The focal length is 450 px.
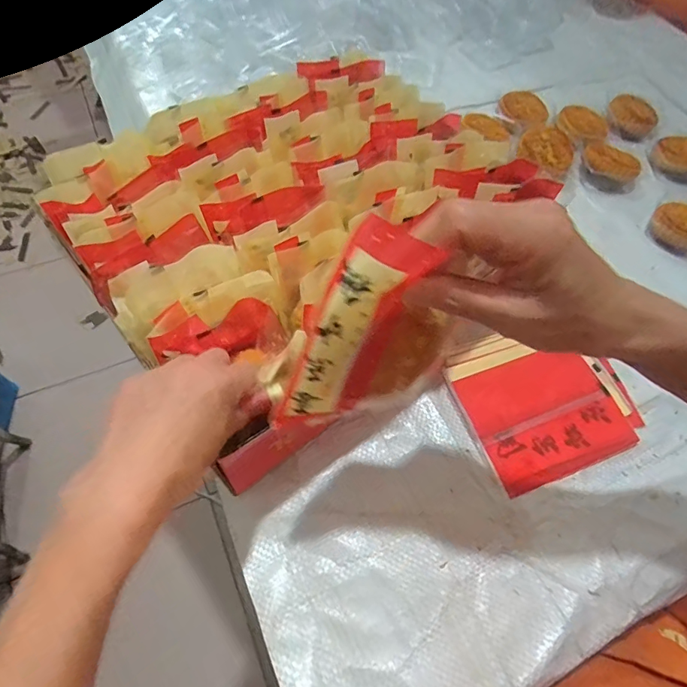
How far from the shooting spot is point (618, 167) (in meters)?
0.601

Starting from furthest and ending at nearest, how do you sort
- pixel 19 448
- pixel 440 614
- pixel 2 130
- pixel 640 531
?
pixel 2 130, pixel 19 448, pixel 640 531, pixel 440 614

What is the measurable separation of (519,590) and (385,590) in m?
0.108

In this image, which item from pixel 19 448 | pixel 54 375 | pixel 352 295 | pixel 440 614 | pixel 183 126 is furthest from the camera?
pixel 54 375

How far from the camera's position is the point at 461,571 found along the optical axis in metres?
0.369

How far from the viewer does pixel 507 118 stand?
649mm

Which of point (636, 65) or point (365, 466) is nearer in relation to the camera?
point (365, 466)

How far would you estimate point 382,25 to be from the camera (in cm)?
74.8

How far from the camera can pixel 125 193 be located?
400 millimetres

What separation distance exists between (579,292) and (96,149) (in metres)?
0.424

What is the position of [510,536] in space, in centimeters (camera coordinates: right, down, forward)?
(14.2, 16.4, 38.4)

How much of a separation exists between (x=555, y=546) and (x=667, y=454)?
0.154 metres

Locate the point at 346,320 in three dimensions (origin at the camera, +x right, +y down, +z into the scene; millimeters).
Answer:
(1, -11, 226)

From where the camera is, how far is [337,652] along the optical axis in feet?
1.115

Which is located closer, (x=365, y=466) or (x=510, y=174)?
(x=365, y=466)

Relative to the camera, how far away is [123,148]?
0.424 m

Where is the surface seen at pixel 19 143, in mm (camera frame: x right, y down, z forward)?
(-1150, -710, 1603)

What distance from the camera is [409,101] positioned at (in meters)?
0.494

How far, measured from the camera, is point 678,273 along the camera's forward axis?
58.8cm

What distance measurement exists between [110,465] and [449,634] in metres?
0.282

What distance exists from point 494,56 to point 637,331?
30.51 inches

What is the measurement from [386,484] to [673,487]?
265 mm

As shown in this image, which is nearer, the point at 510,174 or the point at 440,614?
the point at 440,614
